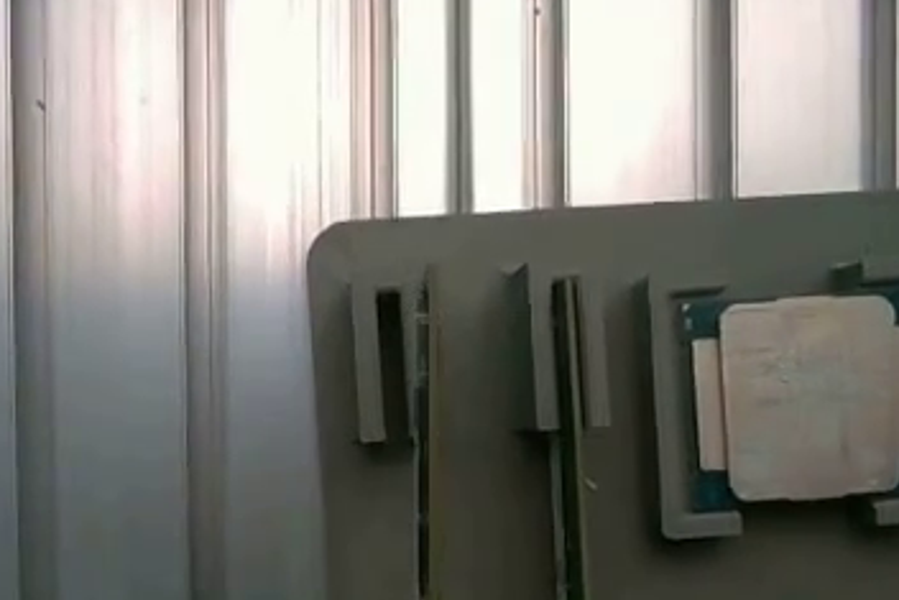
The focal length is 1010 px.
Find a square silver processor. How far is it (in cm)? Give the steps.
Pixel: (808, 381)
Edge pixels: (802, 297), (810, 498)
Size in pixels = √((810 - 802)² + (498 - 297)²) = 201 px
Physical size ≈ 4.3 cm
Distance = focal length · physical size / size in pixels = 1010 · 4.3 / 201 = 21.6 cm
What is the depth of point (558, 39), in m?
0.236
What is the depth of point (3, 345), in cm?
23.2
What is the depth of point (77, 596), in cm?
23.3
